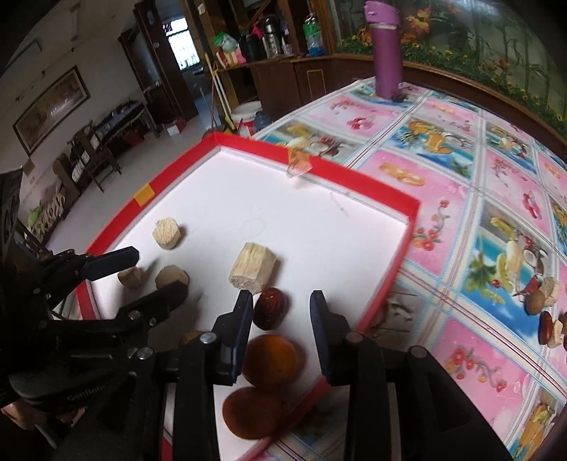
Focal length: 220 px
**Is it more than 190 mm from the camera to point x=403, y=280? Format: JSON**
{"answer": false}

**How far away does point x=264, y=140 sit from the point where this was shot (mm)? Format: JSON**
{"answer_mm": 282}

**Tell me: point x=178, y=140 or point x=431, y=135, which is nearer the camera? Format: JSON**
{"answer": "point x=431, y=135"}

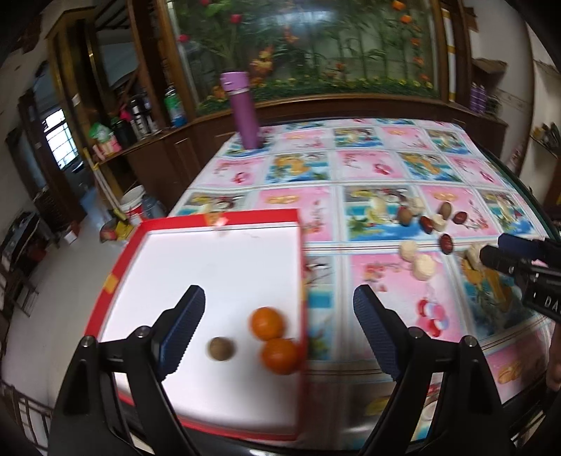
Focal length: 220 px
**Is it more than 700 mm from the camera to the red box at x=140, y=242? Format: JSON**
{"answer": false}

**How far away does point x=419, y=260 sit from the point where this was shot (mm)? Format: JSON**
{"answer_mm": 201}

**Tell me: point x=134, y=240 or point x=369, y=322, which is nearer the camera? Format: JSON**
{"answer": "point x=369, y=322"}

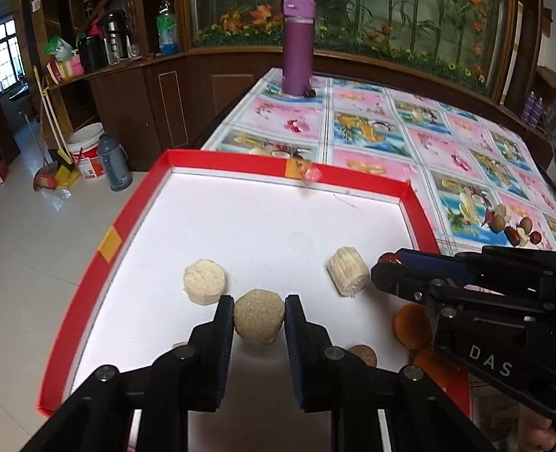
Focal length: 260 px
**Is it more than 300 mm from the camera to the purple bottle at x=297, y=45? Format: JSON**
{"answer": true}

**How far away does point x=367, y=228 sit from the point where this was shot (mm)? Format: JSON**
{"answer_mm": 238}

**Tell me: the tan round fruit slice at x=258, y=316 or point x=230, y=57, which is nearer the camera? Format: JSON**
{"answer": "tan round fruit slice at x=258, y=316"}

